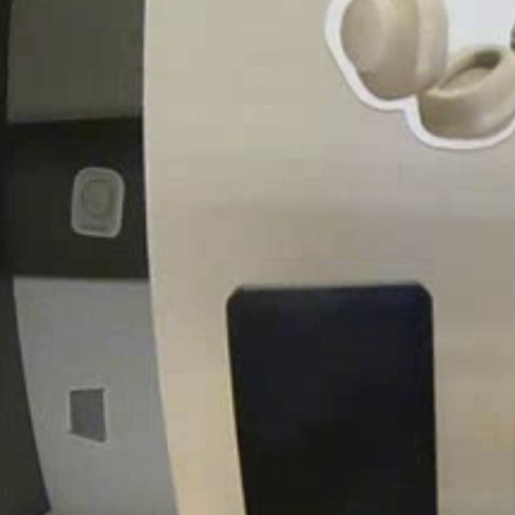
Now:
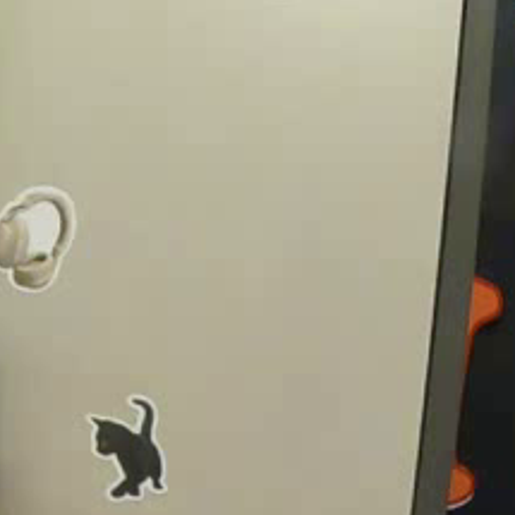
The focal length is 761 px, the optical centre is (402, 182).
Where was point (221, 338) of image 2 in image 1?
out of view
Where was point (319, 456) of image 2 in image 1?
out of view
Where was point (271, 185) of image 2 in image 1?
out of view
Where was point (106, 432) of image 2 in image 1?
out of view
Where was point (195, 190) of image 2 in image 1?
out of view
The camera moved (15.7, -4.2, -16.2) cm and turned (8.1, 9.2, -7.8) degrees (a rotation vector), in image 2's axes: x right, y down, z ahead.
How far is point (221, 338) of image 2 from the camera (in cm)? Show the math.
In image 1: out of view, so can't triangulate
Depth by eye ≈ 32.0 cm
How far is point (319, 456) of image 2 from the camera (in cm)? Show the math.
In image 1: out of view, so can't triangulate
Depth by eye ≈ 31.8 cm
